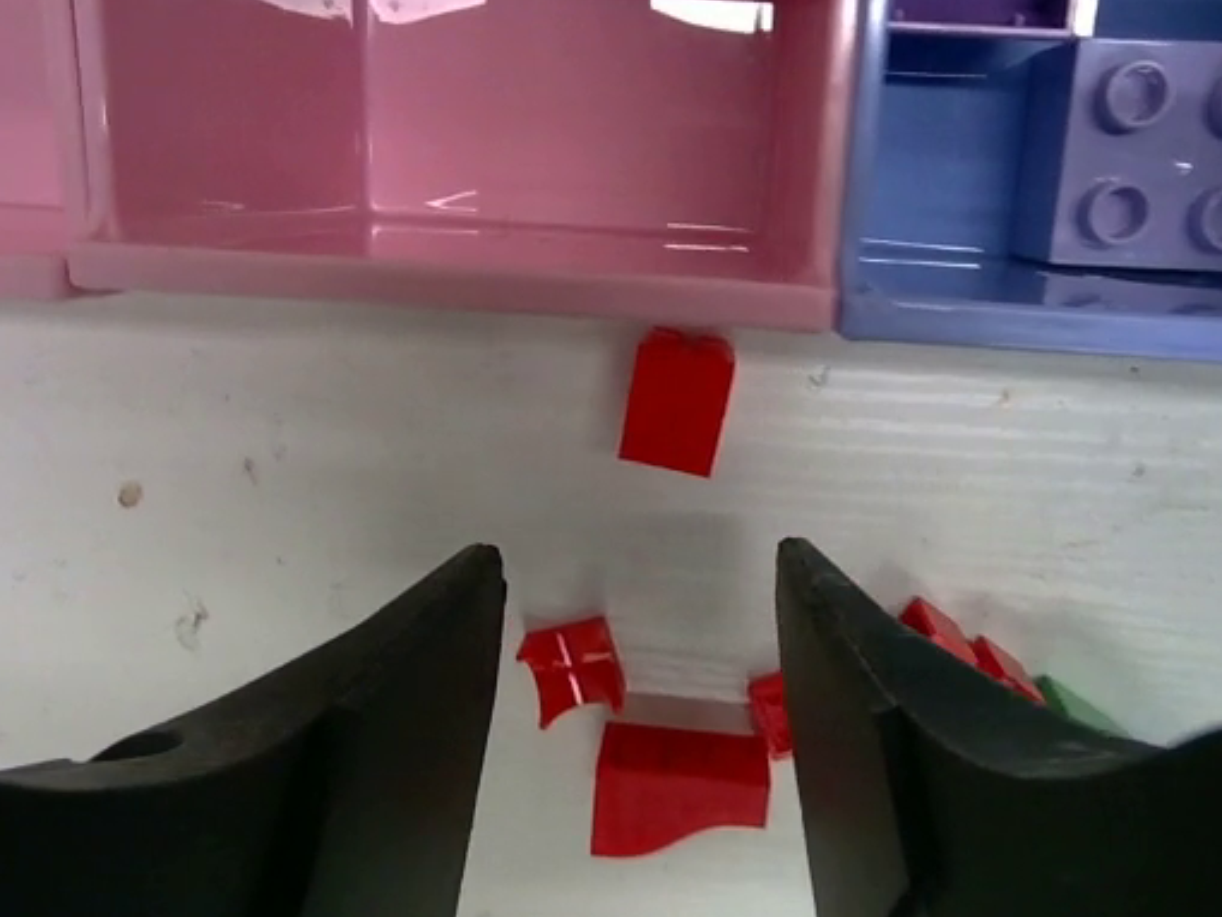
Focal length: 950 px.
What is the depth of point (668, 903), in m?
0.193
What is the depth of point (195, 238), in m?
0.107
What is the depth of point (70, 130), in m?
0.091
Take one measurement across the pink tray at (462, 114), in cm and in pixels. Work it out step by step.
True span ≈ 7.3 cm
Edges: (82, 92), (848, 92)
Span in pixels = 848 − 82 = 766 px
